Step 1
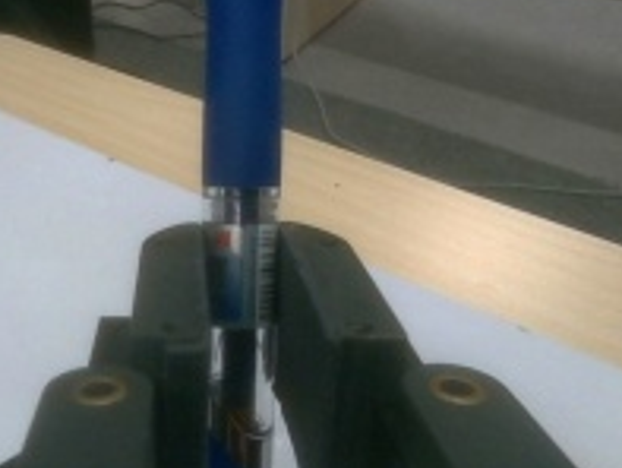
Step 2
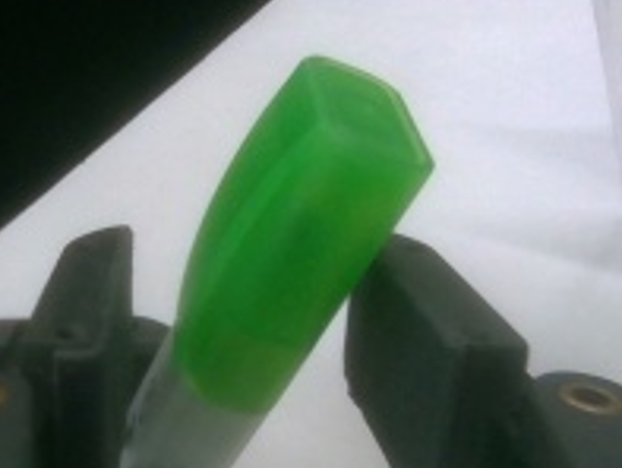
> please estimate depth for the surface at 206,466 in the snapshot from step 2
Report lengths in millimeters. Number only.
93
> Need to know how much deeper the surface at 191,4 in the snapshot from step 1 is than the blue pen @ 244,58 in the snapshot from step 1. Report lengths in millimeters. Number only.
1907
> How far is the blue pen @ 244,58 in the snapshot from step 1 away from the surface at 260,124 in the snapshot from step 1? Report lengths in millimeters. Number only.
8
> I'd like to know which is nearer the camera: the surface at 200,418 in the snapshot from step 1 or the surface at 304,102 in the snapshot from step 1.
surface at 200,418 in the snapshot from step 1
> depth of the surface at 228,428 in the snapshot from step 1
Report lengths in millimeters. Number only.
89
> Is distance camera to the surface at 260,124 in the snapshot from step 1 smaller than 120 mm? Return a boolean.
true
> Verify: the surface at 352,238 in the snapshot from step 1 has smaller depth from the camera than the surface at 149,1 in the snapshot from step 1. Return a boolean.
true
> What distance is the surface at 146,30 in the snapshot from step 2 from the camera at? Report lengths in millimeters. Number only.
1029
